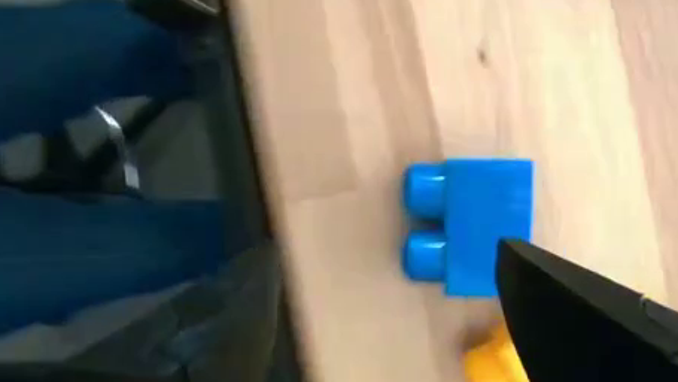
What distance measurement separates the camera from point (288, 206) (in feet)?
0.871

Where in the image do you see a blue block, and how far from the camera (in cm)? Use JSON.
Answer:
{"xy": [468, 224], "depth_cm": 21.8}

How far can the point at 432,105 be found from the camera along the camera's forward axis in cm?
24.7

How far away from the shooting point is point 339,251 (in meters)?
0.262

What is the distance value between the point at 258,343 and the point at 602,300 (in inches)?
2.18

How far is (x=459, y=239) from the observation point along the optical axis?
219 millimetres

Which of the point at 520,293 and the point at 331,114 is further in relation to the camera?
the point at 331,114

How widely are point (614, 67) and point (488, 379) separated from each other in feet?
0.526

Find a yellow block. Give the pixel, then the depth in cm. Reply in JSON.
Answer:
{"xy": [501, 376], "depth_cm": 22.1}

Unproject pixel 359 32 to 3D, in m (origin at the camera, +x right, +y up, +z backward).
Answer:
(0.011, 0.083, -0.251)

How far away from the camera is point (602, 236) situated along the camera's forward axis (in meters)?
0.236

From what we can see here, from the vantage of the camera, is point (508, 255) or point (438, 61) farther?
point (438, 61)

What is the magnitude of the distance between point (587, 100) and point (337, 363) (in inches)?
7.39

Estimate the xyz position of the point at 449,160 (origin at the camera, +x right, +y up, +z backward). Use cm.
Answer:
(5.1, 1.4, -22.1)

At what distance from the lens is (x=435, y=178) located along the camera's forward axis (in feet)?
0.729

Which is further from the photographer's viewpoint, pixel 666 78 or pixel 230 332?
pixel 666 78

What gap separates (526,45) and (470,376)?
163 mm

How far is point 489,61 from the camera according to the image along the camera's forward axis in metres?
0.241

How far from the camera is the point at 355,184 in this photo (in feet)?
0.845
